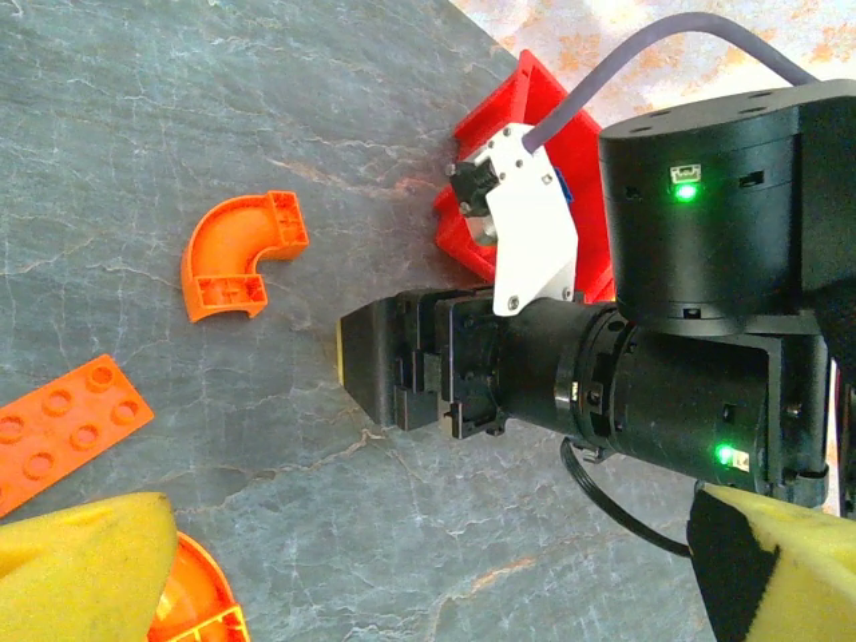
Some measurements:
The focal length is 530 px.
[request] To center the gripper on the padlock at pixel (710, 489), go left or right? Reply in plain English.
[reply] No padlock in view, so I can't say.
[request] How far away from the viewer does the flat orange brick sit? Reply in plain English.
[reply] The camera depth at the flat orange brick is 188 mm.
